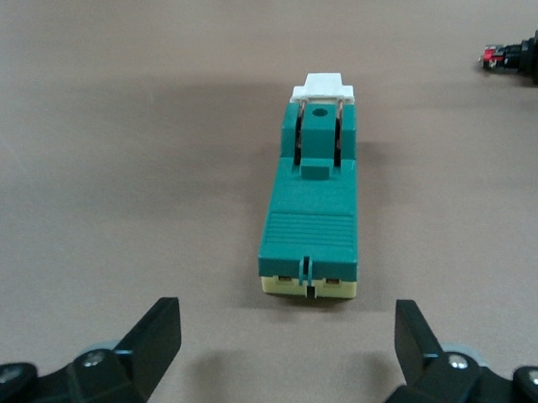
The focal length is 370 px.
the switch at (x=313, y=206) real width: 4.2 cm
